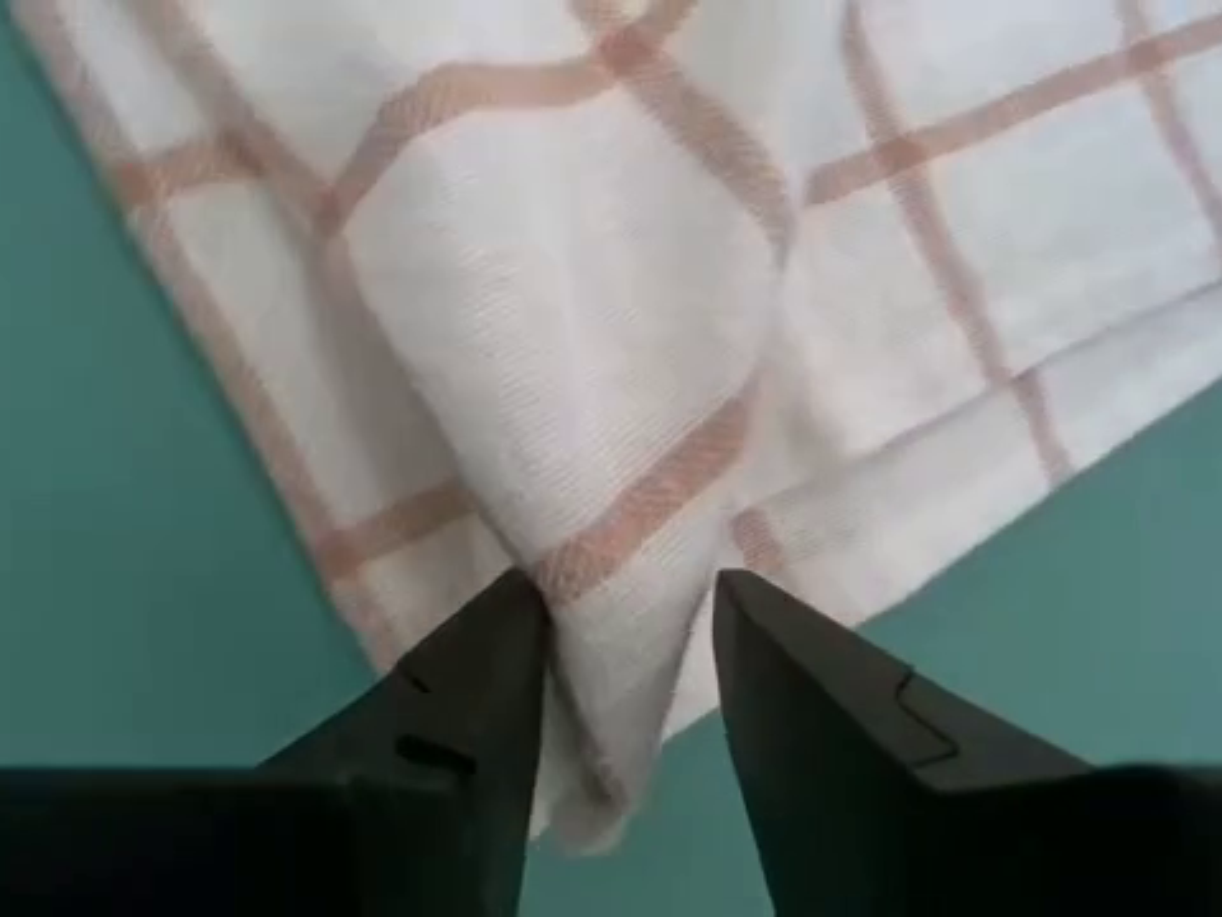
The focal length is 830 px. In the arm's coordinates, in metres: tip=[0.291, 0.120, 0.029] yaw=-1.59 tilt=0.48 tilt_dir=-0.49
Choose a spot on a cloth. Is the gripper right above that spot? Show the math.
Cloth: pixel (683, 289)
Spot straight below the gripper: (624, 602)
Offset right in the image ≈ 0.009 m
Offset up in the image ≈ 0.042 m
Image right, in the arm's axes = (cos(yaw), sin(yaw)) = (cos(-1.59), sin(-1.59)) = (-0.019, -1.000)
Image up, in the arm's axes = (-sin(yaw), cos(yaw)) = (1.000, -0.019)
Move = offset right × image right + offset up × image up = 0.009 × (-0.019, -1.000) + 0.042 × (1.000, -0.019) = (0.042, -0.010) m
New position = tip + move = (0.291, 0.120) + (0.042, -0.010) = (0.333, 0.110) m
Length of the move = √(0.042² + (-0.010)²) = 0.043 m
Lined up (within 0.02 m)? 0.043 ≥ 0.02, so no
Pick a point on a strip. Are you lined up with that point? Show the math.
Strip: pixel (1177, 131)
Spot straight below the gripper: (624, 602)
Offset right in the image ≈ 0.116 m
Offset up in the image ≈ 0.085 m
Image right, in the arm's axes = (cos(yaw), sin(yaw)) = (cos(-1.59), sin(-1.59)) = (-0.019, -1.000)
Image up, in the arm's axes = (-sin(yaw), cos(yaw)) = (1.000, -0.019)
Move = offset right × image right + offset up × image up = 0.116 × (-0.019, -1.000) + 0.085 × (1.000, -0.019) = (0.083, -0.118) m
New position = tip + move = (0.291, 0.120) + (0.083, -0.118) = (0.374, 0.002) m
Length of the move = √(0.083² + (-0.118)²) = 0.144 m
Lined up (within 0.02 m)? 0.144 ≥ 0.02, so no
